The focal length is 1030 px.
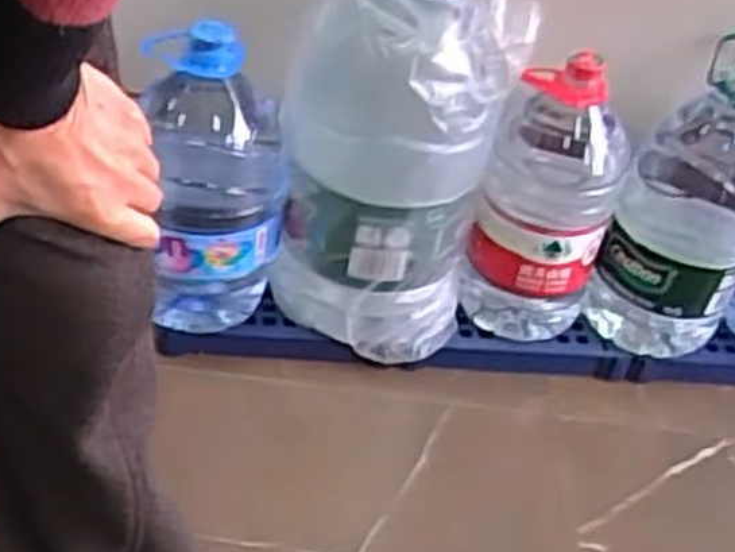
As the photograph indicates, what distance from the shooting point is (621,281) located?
120.1 cm

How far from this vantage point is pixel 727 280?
3.869 feet

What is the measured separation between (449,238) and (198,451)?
1.163 feet

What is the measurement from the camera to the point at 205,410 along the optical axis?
111.1 cm

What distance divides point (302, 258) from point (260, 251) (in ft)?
0.175

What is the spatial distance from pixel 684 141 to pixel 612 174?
0.266ft

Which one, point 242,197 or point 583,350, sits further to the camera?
point 583,350

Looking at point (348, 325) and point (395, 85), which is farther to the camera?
point (348, 325)

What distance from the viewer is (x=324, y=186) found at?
1073 millimetres

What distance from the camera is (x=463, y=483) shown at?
111.3cm

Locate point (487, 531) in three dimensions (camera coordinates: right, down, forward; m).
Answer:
(0.123, 0.262, 1.063)

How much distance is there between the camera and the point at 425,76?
991 mm

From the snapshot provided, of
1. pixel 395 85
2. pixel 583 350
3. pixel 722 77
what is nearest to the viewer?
pixel 395 85

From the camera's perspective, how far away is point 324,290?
1197 millimetres

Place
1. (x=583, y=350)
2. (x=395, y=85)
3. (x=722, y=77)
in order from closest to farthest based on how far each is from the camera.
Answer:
(x=395, y=85) → (x=722, y=77) → (x=583, y=350)

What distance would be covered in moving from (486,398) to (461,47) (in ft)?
1.357

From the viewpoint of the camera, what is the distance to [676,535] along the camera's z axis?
1.066 metres

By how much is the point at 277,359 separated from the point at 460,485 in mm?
246

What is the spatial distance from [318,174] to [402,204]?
91mm

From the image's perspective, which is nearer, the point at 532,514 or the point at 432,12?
the point at 432,12

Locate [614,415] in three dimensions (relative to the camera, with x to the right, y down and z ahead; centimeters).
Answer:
(28.1, 16.0, 120.0)

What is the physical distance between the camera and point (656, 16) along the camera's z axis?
118.7cm

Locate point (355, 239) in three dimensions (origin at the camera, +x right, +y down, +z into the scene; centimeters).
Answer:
(-1.3, -3.8, 108.7)
